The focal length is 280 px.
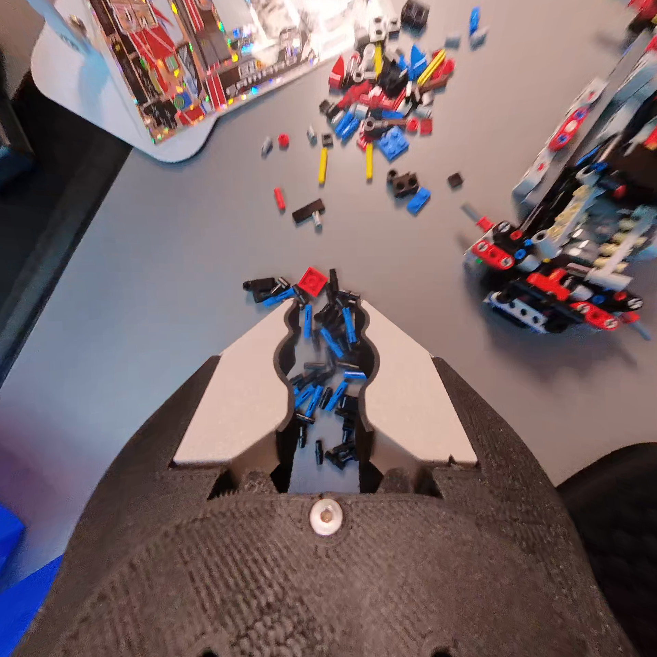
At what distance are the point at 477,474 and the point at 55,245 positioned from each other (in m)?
0.32

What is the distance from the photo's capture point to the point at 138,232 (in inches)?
8.58

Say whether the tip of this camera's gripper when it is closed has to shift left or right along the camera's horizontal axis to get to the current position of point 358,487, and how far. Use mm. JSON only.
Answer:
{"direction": "right", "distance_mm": 22}

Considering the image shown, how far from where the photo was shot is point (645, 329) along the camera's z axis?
175 mm

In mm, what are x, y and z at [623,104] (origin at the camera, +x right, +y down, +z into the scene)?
(178, -135, 166)

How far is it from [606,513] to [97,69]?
46.7cm

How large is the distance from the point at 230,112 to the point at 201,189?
62 mm

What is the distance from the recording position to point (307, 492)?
0.672ft

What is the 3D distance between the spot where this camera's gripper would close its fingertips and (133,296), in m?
0.17

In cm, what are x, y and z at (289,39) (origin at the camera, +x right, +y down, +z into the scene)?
(-2.8, -20.8, 19.9)

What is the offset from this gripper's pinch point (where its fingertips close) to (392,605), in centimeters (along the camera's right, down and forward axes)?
(0.9, 5.5, -11.2)

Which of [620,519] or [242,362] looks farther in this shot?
[620,519]

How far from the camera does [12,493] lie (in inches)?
9.25

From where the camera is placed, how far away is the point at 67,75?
0.718 feet

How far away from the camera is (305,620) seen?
0.04 metres

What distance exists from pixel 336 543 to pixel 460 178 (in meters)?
0.21

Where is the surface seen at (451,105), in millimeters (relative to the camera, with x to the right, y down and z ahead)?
(84, -152, 189)

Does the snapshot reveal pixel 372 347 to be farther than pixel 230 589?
Yes

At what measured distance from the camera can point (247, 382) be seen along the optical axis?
84 millimetres

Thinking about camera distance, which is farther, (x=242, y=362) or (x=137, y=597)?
(x=242, y=362)

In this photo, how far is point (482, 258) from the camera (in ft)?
0.54

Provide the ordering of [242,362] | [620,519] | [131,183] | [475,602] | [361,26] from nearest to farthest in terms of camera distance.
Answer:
1. [475,602]
2. [242,362]
3. [620,519]
4. [361,26]
5. [131,183]

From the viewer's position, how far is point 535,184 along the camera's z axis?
168mm

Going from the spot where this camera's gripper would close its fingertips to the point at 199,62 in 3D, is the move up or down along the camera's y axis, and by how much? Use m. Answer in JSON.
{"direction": "up", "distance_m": 0.180}

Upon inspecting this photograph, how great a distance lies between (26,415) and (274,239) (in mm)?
257

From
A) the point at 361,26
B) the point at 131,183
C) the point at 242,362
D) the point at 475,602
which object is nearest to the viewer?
the point at 475,602

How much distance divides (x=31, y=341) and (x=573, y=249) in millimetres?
395
